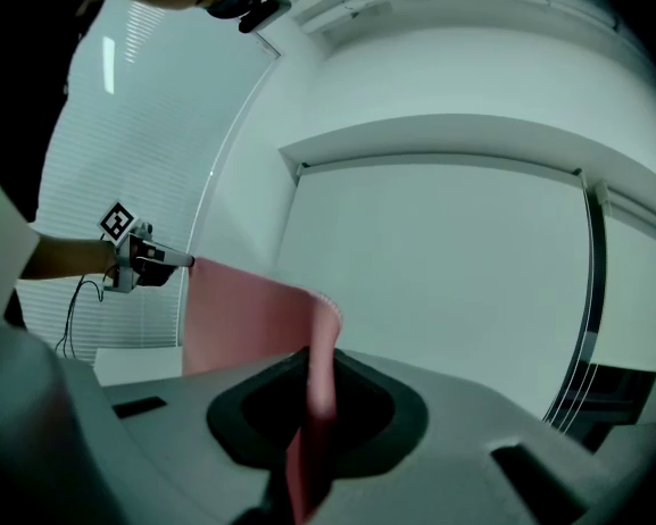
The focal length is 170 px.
greater camera distance (the spot at pixel (284, 251), the spot at pixel (403, 118)):
The spot at pixel (284, 251).
sensor-to-spot at pixel (410, 127) distance:
50.2 cm.
measured depth of the spot at pixel (183, 316):
58.6 cm.
distance from camera to the spot at pixel (214, 221):
64.4 cm.
the spot at pixel (350, 330) camera range:
62.0 cm.
point-to-point distance the spot at pixel (403, 118)–the spot at pixel (214, 221):
83.6 cm.
